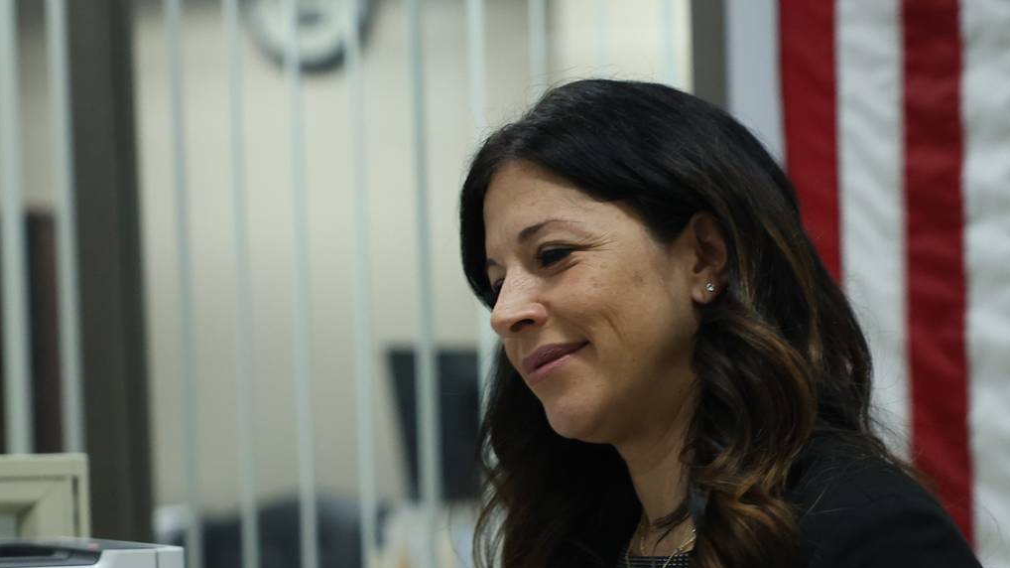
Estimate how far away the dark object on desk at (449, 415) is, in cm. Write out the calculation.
Edge pixels: (440, 347), (450, 503)
Actual size ≈ 12.8 cm
Size in the image = √((450 − 440)² + (503 − 347)²) = 156 px
Focal length ≈ 5730 px
Depth = focal length × actual size ÷ size in the image = 5730 × 12.8 ÷ 156 = 470.2 cm
